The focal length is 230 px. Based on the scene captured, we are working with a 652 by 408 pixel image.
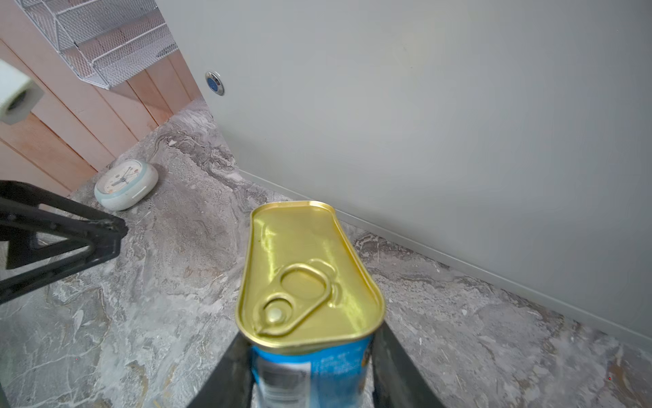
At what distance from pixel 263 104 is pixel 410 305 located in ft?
0.888

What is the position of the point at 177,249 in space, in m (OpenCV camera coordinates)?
(-0.206, 0.073, 0.355)

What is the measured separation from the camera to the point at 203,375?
250 millimetres

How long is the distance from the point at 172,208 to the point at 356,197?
1.079 ft

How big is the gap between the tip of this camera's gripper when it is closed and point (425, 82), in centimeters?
15.8

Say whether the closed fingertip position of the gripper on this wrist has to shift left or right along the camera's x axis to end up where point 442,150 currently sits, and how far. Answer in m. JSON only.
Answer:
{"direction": "right", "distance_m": 0.106}

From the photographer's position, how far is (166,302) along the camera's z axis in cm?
30.6

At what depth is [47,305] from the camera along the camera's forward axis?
331mm

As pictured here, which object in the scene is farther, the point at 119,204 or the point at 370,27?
the point at 119,204

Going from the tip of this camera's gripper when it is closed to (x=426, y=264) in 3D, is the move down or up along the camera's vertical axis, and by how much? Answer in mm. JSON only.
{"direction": "down", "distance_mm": 25}

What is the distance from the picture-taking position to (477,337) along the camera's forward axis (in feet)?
0.764

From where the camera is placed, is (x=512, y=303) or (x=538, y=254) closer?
(x=538, y=254)

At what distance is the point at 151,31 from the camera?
472 mm

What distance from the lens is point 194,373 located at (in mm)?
252

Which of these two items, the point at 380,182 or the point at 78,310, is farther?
the point at 78,310

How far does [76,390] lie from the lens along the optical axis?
0.259 m

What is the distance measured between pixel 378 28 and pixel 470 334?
0.278 m

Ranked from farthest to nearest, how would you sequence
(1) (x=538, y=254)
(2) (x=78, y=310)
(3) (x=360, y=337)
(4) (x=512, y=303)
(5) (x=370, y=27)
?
(2) (x=78, y=310) → (4) (x=512, y=303) → (1) (x=538, y=254) → (5) (x=370, y=27) → (3) (x=360, y=337)

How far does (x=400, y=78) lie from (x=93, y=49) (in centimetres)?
61.8

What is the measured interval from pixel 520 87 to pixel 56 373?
0.517m

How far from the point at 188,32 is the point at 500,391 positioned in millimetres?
448

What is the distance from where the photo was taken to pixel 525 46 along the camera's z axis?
11.7 cm

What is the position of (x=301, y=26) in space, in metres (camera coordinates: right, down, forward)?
(-0.006, -0.123, 0.172)

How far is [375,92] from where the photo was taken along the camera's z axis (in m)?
0.177

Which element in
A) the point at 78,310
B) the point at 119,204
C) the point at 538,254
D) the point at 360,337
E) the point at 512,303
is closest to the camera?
the point at 360,337

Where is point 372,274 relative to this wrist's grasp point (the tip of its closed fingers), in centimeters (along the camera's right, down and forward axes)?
(8.0, 3.8, 19.2)

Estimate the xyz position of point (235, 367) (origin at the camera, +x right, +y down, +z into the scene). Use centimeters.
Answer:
(-2.0, 4.3, 6.3)
